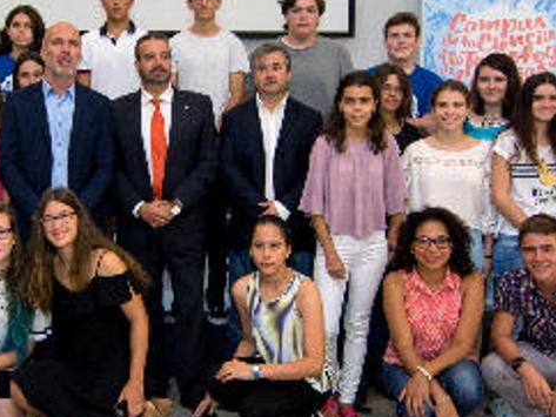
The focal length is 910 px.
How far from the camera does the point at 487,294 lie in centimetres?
401

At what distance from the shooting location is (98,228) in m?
3.54

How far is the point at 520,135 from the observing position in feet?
11.9

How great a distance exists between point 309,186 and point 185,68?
0.99 m

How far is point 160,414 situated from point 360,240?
1.01 m

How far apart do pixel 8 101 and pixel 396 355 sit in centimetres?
180

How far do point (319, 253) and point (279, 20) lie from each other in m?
2.68

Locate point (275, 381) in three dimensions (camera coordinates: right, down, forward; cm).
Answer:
(-1, 59, 313)

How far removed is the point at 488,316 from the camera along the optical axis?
170 inches

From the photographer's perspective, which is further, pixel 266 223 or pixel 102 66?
pixel 102 66

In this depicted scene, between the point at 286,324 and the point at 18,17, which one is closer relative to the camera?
the point at 286,324

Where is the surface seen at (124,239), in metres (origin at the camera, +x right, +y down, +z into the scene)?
(-0.62, 0.12, 3.63)

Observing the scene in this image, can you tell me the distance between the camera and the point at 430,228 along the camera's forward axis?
333cm

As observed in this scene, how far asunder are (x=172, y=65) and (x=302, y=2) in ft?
2.25

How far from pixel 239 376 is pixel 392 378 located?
2.14 ft

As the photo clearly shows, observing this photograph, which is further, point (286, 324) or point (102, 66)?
point (102, 66)

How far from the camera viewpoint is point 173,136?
3.60 m

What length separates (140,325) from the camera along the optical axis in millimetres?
3142

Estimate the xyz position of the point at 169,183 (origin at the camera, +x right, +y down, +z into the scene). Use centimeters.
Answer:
(-43, -10, 360)

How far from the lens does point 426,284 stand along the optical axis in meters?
3.42

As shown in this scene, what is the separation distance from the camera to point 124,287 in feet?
10.3
